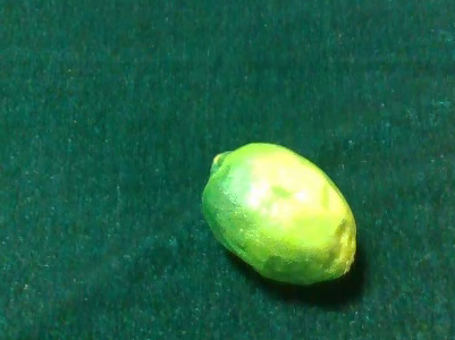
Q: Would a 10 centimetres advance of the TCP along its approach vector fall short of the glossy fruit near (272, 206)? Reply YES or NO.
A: YES
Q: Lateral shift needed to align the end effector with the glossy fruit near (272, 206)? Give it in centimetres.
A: 2.4 centimetres to the right
